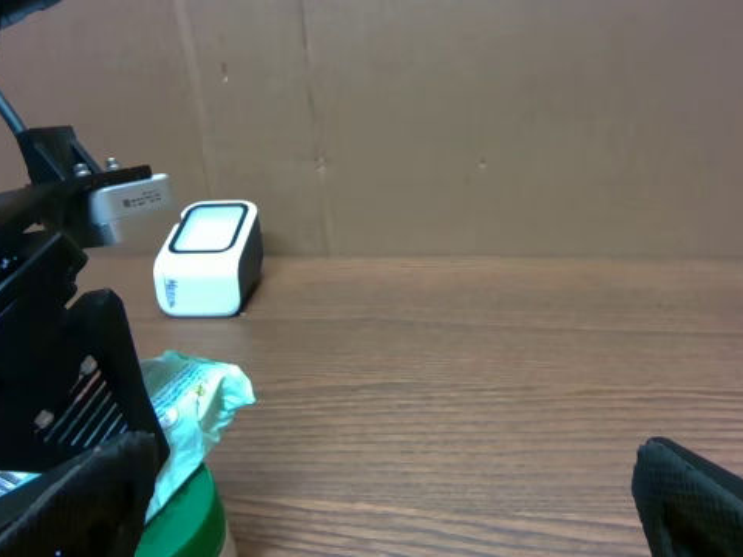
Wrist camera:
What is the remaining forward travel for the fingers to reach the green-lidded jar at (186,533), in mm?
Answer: 66 mm
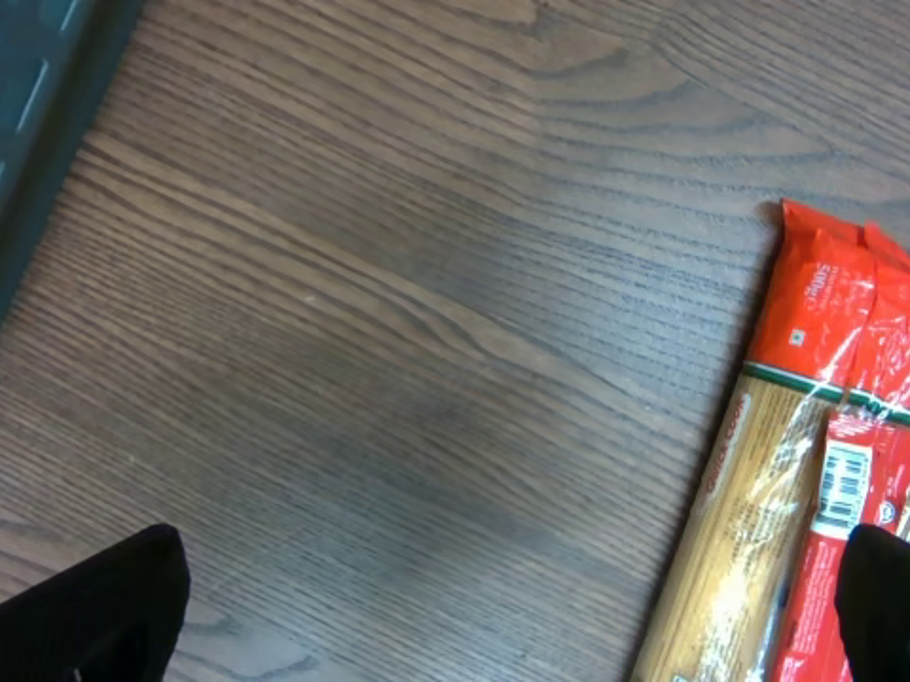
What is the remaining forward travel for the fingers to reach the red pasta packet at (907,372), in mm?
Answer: 118 mm
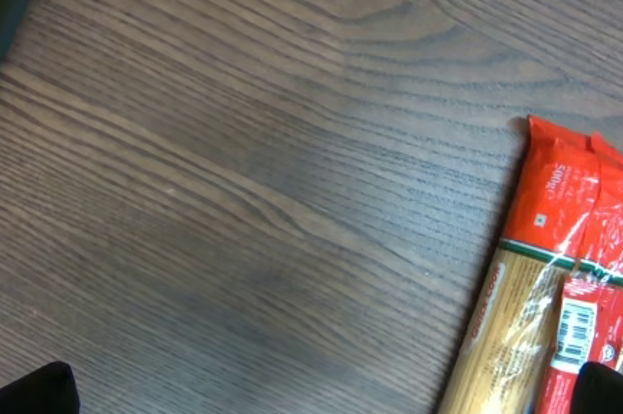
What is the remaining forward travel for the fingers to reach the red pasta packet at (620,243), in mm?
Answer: 118 mm
